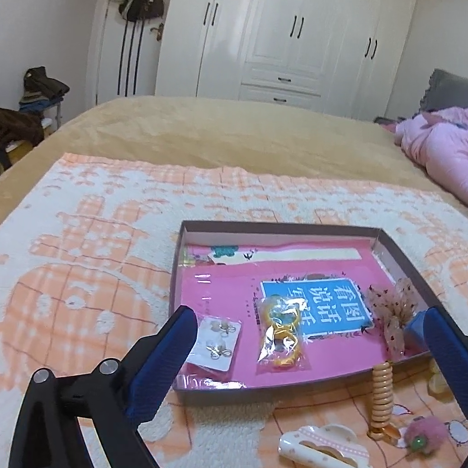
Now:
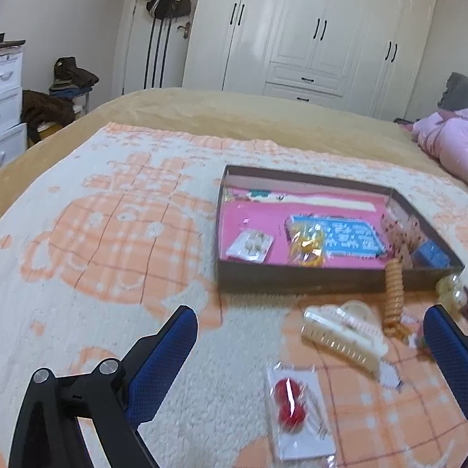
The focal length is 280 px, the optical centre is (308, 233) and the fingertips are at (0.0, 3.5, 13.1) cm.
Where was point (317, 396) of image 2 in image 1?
out of view
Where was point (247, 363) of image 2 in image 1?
out of view
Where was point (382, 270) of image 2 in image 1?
[369, 372]
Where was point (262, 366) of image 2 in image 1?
out of view
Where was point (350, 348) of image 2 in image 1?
out of view
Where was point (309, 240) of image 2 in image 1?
[283, 327]
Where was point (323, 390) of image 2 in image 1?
out of view
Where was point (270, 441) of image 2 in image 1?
out of view
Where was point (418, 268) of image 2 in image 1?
[409, 354]
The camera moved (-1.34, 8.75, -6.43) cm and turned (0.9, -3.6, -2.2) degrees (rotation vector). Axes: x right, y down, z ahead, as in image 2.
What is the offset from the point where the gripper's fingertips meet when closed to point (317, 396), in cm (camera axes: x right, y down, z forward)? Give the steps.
Same point in image 1: out of view, so can't triangulate
Depth by eye ≈ 17.5 cm
Right of the camera ≈ 0.7 cm
Down from the camera ≈ 11.7 cm
From the fingertips = (right, down, depth) − fingertips = (0.7, 11.7, 17.5) − (0.0, 3.5, 13.1) = (0.7, 8.2, 4.4) cm
Is that point where the fingertips would close? no
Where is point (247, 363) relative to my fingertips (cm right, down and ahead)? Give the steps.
Same point in image 1: out of view, so can't triangulate
Depth by eye ≈ 19.0 cm
Right of the camera ≈ -4.6 cm
Down from the camera ≈ 9.8 cm
From the fingertips = (right, down, depth) − fingertips = (-4.6, 9.8, 19.0) − (0.0, 3.5, 13.1) = (-4.6, 6.3, 5.9) cm
Is that point where the fingertips would close? no
